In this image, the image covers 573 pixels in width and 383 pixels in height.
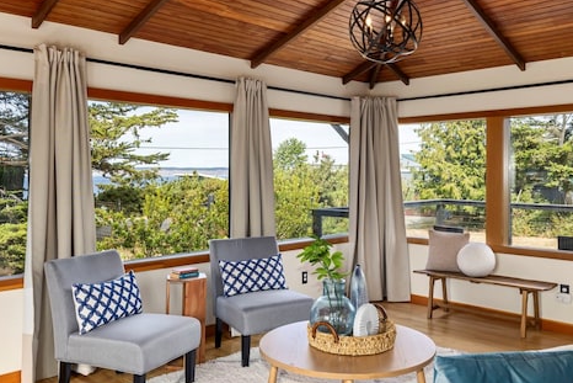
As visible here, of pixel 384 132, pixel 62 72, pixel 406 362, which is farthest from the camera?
pixel 384 132

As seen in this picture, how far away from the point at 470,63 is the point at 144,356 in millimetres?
4060

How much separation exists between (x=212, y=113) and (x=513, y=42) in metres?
2.83

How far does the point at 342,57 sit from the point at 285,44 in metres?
0.89

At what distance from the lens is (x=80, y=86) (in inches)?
152

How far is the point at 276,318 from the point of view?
3970 millimetres

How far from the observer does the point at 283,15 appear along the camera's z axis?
441cm

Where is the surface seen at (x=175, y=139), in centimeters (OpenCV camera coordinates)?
(-100, -47, 480)

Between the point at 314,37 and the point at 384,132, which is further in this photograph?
the point at 384,132

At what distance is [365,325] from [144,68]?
272 cm

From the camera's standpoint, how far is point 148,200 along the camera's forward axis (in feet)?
15.1

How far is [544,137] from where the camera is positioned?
502 cm

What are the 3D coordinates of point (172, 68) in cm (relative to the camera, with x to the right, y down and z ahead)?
(-97, -105, 452)

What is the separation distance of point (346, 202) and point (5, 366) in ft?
12.1

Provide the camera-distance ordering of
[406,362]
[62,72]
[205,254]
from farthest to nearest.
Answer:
1. [205,254]
2. [62,72]
3. [406,362]

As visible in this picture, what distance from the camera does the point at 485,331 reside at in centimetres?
472

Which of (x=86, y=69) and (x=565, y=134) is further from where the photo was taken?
(x=565, y=134)

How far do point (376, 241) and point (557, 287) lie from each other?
5.97 ft

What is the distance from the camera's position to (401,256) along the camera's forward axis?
582 centimetres

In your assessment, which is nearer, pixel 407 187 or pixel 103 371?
pixel 103 371

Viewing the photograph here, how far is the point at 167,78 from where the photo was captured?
449 cm

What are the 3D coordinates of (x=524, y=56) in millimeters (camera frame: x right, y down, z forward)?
(2231, -1268, 4842)

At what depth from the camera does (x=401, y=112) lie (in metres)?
5.93
